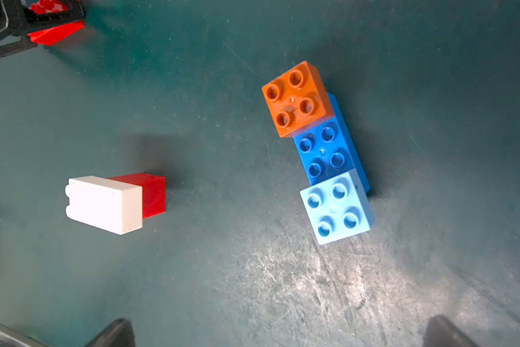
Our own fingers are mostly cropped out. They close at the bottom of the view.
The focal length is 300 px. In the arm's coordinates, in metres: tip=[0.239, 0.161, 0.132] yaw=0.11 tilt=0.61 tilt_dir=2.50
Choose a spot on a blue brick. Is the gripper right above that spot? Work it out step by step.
Blue brick: pixel (334, 200)
Going straight down, the gripper lands at: (351, 238)
Gap right in the picture ≈ -0.003 m
Gap up in the picture ≈ 0.030 m
Picture right, in the arm's axes = (cos(yaw), sin(yaw)) = (cos(0.11), sin(0.11)) = (0.994, 0.110)
Picture up, in the arm's axes = (-sin(yaw), cos(yaw)) = (-0.110, 0.994)
Move = gap right * picture right + gap up * picture up = -0.003 * (0.994, 0.110) + 0.030 * (-0.110, 0.994) = (-0.006, 0.029) m
Target = tip + move = (0.239, 0.161) + (-0.006, 0.029) = (0.233, 0.190) m
Length of the move = sqrt((-0.006)^2 + 0.029^2) = 0.030 m
Lined up (within 0.02 m)? 0.030 >= 0.02, so no
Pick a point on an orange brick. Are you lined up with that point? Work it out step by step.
Orange brick: pixel (296, 96)
Going straight down, the gripper lands at: (351, 238)
Gap right in the picture ≈ -0.026 m
Gap up in the picture ≈ 0.086 m
Picture right, in the arm's axes = (cos(yaw), sin(yaw)) = (cos(0.11), sin(0.11)) = (0.994, 0.110)
Picture up, in the arm's axes = (-sin(yaw), cos(yaw)) = (-0.110, 0.994)
Move = gap right * picture right + gap up * picture up = -0.026 * (0.994, 0.110) + 0.086 * (-0.110, 0.994) = (-0.035, 0.083) m
Target = tip + move = (0.239, 0.161) + (-0.035, 0.083) = (0.204, 0.244) m
Length of the move = sqrt((-0.035)^2 + 0.083^2) = 0.090 m
Lined up (within 0.02 m)? 0.090 >= 0.02, so no
